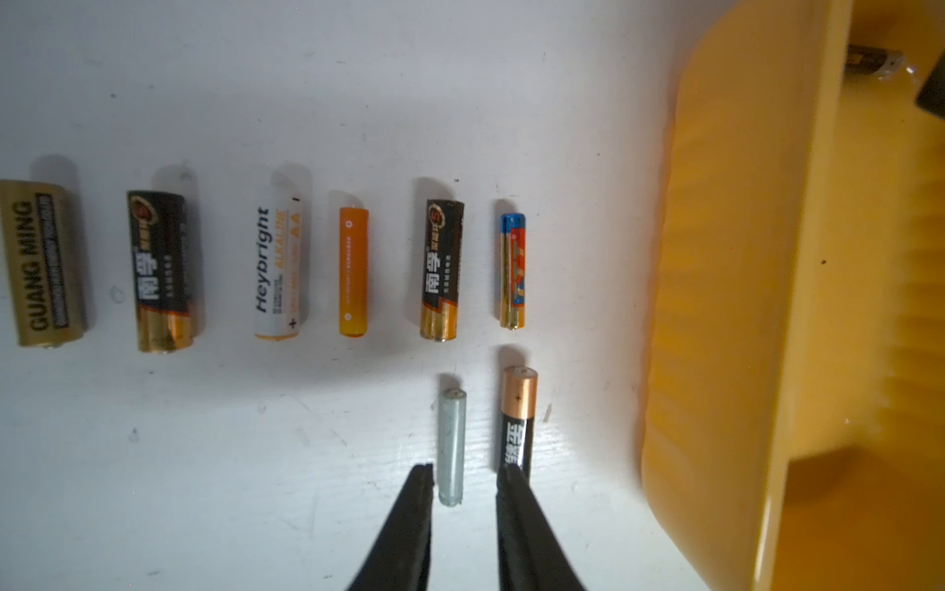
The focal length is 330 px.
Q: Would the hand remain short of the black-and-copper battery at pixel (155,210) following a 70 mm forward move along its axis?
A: No
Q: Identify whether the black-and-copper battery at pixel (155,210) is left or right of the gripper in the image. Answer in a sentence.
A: In the photo, the black-and-copper battery at pixel (155,210) is found to the left of the gripper.
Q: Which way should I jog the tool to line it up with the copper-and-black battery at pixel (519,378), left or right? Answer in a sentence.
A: Relative to the end effector, the copper-and-black battery at pixel (519,378) falls on the right.
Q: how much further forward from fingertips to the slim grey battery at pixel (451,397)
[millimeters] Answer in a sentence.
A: The fingertips would draw even with the slim grey battery at pixel (451,397) after a forward move of 38 mm.
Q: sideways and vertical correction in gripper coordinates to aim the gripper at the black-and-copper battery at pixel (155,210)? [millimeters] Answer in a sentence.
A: To center the black-and-copper battery at pixel (155,210) on the tool axis, the gripper moves 97 mm to the left and 62 mm up.
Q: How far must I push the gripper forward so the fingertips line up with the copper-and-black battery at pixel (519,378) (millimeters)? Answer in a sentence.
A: To be level with the copper-and-black battery at pixel (519,378), the gripper must still advance 39 mm.
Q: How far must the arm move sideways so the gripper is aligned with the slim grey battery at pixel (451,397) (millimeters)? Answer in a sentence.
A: The off-center distance of the slim grey battery at pixel (451,397) from the gripper centerline is 7 mm to the left.
